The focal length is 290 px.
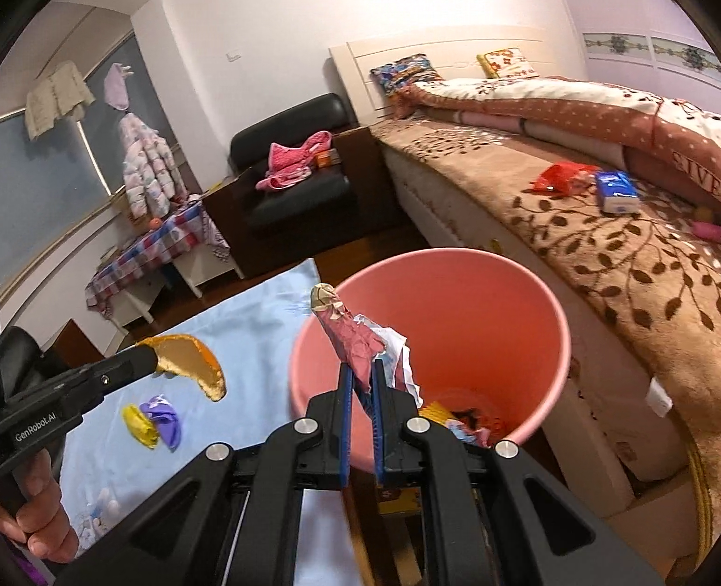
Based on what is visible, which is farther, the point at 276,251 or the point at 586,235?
the point at 276,251

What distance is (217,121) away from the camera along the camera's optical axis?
1.58 metres

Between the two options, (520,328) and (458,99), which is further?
(458,99)

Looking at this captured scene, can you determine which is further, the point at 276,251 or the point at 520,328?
the point at 276,251

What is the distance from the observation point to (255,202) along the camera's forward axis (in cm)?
146.4

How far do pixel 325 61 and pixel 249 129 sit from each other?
704 mm

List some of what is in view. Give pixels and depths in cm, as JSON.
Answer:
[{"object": "bin", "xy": [555, 324], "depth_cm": 18.0}, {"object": "crumpled red wrapper", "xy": [347, 334], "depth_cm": 12.9}]

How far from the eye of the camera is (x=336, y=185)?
1.31 metres

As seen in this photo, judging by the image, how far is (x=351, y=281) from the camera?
0.966ft

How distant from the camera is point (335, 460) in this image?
68 mm

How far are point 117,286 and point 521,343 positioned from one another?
7.140 feet

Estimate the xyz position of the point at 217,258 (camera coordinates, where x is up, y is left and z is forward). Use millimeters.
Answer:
(203, 825, 1512)

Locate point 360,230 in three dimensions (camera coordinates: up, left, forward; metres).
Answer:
(0.319, 0.002, 1.454)

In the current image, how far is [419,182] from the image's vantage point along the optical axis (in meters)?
0.85

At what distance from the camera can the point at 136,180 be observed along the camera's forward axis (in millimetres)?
1271

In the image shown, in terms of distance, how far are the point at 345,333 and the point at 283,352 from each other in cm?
18.3

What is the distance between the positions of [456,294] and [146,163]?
1.95 metres

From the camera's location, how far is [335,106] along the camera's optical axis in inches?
60.57
